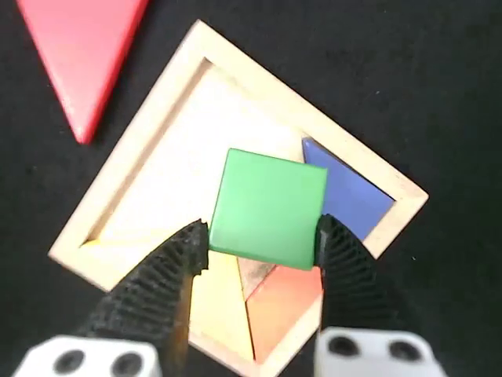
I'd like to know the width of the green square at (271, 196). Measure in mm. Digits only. 38
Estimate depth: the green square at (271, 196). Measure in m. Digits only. 0.135
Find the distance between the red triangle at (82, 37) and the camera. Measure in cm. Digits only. 14.5
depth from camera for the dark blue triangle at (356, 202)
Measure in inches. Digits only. 6.3
